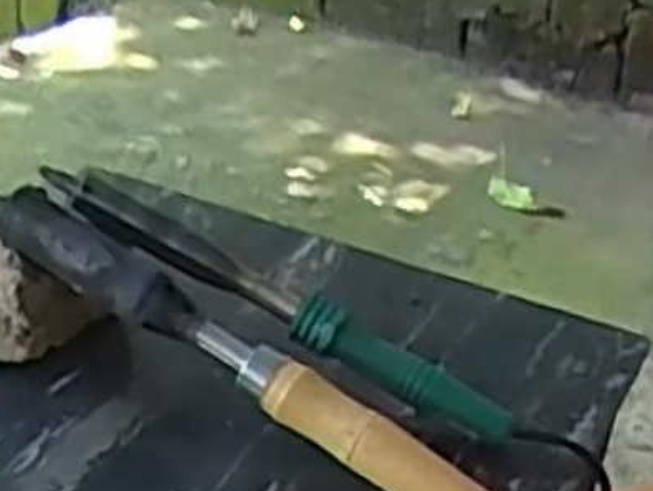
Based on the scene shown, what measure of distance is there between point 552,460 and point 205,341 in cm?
19.3

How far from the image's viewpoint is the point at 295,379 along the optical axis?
0.636m

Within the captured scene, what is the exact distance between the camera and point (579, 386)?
748mm

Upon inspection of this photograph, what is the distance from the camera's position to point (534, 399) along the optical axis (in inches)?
28.59

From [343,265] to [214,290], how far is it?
5.79 inches

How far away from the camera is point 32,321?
2.262 ft

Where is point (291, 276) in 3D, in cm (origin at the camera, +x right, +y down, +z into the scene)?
(-2.3, 2.0, 83.2)

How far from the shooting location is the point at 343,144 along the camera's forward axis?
2760 mm

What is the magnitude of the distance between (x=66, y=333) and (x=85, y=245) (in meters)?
0.073

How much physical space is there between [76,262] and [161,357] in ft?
0.259

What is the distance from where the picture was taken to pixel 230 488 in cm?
68.8

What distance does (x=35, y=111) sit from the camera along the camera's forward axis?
108.89 inches

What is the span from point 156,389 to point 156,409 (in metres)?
0.011

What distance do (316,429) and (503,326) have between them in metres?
0.201

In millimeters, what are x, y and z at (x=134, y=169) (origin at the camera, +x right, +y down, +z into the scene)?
(-405, -160, 2721)

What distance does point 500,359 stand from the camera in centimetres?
75.9

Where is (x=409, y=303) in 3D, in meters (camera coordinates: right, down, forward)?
(0.051, 0.036, 0.801)

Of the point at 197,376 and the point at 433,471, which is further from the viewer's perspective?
the point at 197,376

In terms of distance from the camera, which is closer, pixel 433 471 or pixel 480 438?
pixel 433 471

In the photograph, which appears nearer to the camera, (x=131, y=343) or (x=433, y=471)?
(x=433, y=471)

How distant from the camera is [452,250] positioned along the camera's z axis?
8.391 ft
